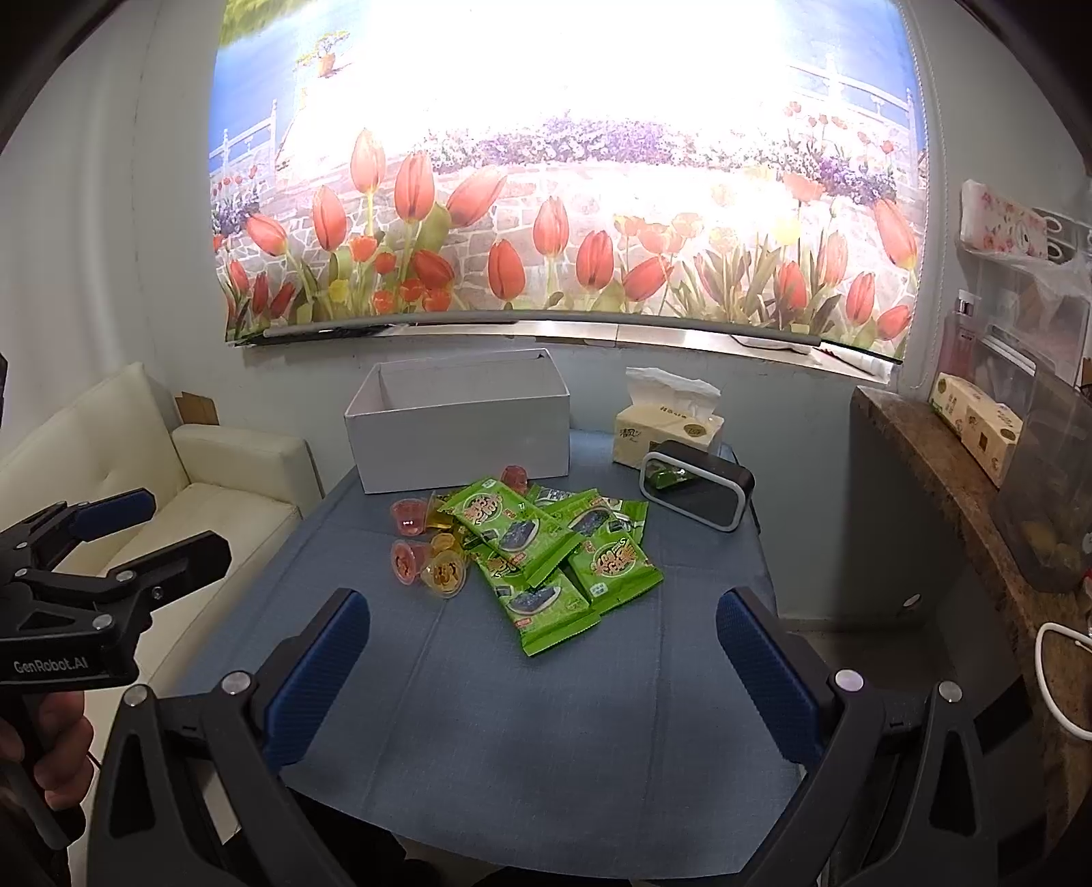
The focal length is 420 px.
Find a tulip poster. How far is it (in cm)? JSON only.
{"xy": [725, 161], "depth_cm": 45.5}
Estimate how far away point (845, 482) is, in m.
0.708
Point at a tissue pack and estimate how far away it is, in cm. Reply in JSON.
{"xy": [673, 408], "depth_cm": 54.7}
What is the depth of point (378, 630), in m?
0.364
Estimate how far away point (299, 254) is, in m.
0.667
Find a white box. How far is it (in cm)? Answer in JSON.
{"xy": [426, 423], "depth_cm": 50.3}
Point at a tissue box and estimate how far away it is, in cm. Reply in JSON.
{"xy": [642, 426], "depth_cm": 54.5}
